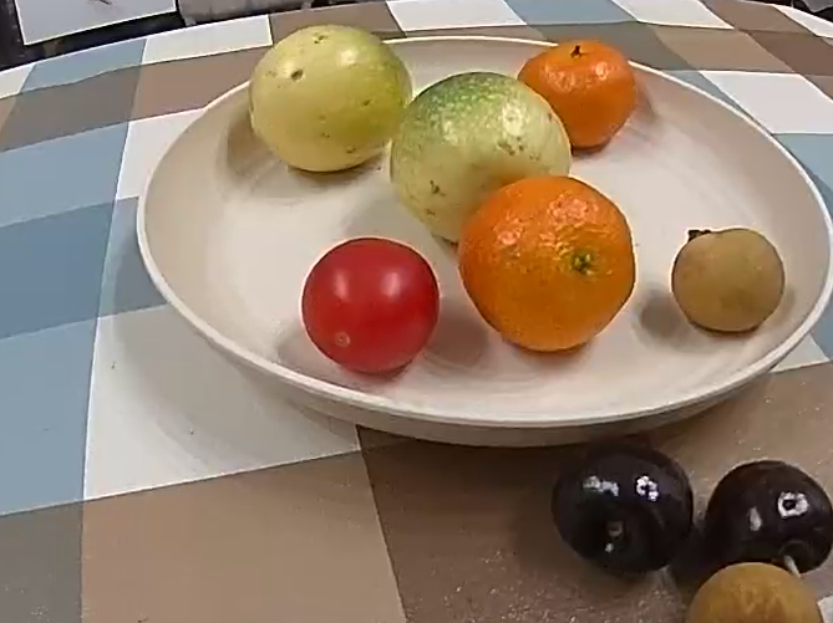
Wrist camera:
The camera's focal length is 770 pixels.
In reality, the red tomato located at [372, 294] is 3.1 cm wide.
